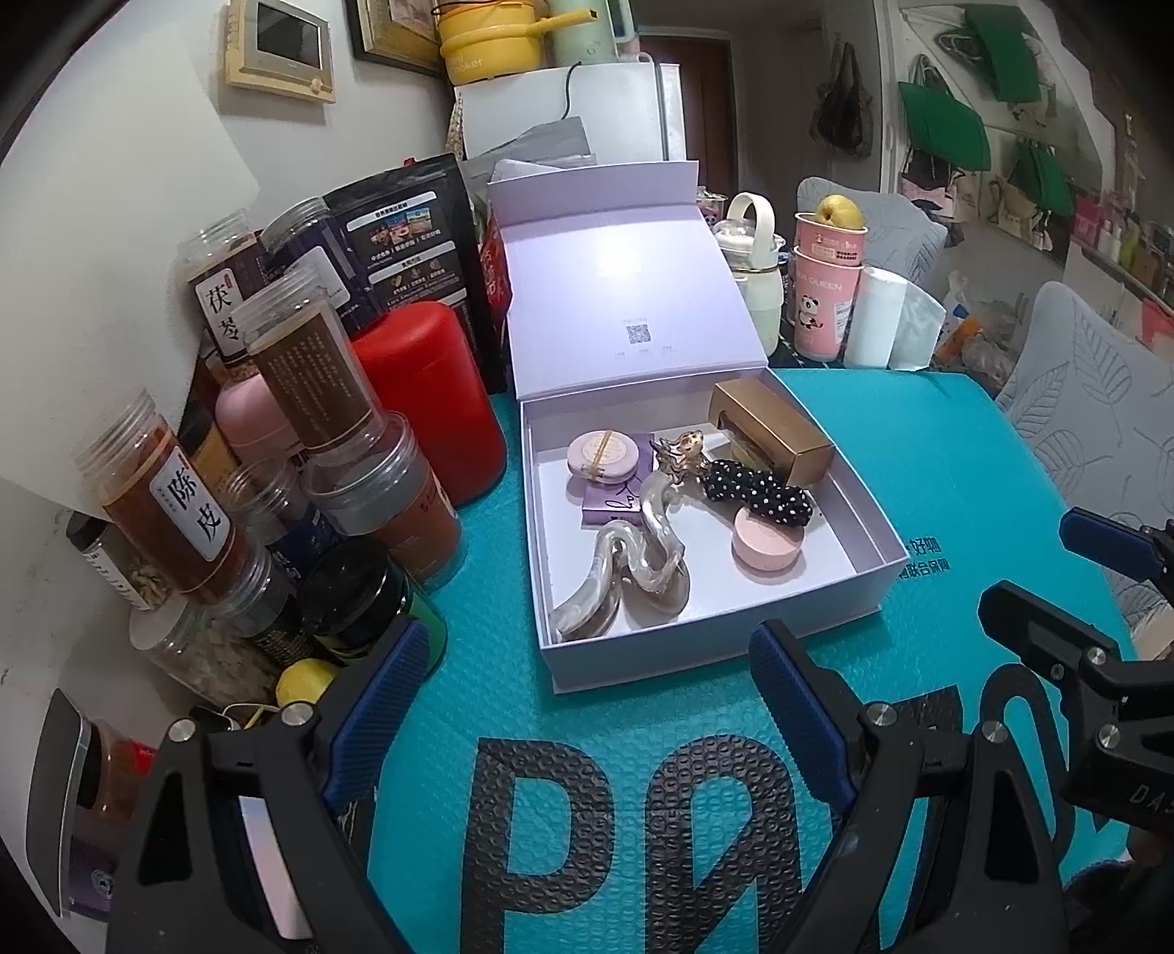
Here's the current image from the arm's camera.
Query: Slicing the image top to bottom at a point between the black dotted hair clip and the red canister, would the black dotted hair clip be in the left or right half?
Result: Right.
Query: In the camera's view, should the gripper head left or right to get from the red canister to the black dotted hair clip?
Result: Right.
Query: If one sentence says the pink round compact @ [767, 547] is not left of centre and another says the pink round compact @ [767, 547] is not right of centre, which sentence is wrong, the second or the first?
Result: The second.
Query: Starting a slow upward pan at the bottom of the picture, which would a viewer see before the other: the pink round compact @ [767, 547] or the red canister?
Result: The pink round compact.
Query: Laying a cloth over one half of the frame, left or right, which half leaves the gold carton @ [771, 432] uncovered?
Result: Left.
